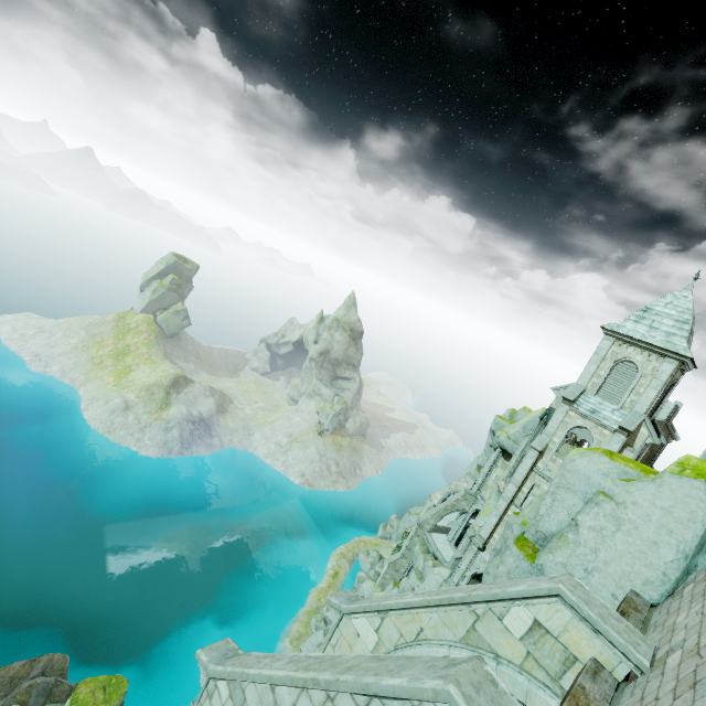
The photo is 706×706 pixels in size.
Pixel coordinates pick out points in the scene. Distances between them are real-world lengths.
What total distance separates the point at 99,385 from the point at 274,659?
230 feet

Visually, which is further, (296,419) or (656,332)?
(296,419)

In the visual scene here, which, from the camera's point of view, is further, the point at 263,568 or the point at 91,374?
the point at 91,374

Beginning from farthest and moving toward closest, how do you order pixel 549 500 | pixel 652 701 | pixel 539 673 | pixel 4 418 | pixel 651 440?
pixel 4 418, pixel 651 440, pixel 549 500, pixel 539 673, pixel 652 701

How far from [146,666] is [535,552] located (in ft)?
135

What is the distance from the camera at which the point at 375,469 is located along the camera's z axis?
79375 millimetres

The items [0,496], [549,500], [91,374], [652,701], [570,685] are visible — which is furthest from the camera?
[91,374]

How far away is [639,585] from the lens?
31.3 feet

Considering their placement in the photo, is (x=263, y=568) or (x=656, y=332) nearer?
(x=656, y=332)

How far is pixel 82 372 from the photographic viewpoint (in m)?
65.1

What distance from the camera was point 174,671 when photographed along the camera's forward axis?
3288 cm

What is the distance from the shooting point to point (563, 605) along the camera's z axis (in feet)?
23.4

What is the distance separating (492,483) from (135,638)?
4133 centimetres

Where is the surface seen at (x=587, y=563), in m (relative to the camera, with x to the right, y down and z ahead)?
(6.97, 6.25, 10.49)

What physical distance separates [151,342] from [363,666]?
78.3m

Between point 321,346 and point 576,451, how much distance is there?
68891 mm

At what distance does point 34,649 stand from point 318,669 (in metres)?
42.6

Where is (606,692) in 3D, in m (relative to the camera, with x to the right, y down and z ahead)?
(4.33, 5.80, 6.04)

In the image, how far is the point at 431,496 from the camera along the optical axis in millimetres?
47094

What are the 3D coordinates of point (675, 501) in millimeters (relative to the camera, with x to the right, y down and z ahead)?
(8769, 4032, 9594)

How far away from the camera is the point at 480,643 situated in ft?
26.7

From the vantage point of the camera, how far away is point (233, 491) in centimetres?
5888

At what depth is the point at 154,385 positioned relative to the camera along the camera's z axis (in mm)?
62438
